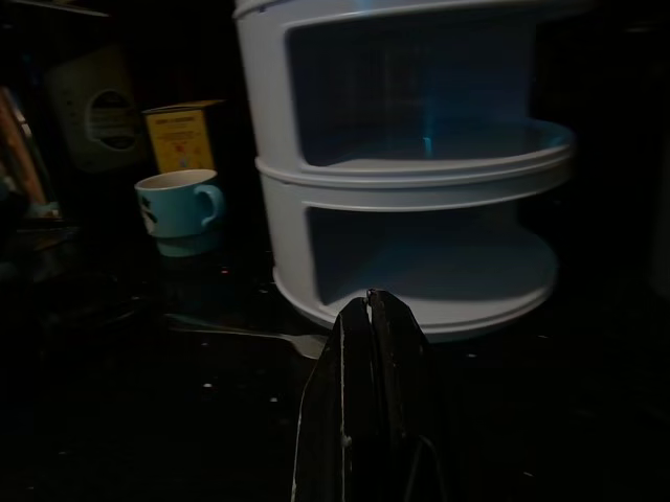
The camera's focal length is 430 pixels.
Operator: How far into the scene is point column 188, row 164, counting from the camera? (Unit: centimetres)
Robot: 49.1 centimeters
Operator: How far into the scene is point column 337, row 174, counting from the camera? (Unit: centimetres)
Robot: 25.1 centimeters
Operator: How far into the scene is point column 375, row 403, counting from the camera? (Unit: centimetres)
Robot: 6.9 centimeters
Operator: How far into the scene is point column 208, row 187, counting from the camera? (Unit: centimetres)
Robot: 42.0 centimeters
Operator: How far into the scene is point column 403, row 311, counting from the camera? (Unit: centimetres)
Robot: 9.3 centimeters
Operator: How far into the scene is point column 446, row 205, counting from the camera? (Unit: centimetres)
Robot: 23.5 centimeters
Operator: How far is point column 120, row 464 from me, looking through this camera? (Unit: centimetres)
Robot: 21.1 centimeters
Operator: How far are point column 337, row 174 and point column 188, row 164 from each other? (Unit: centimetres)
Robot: 30.0 centimeters
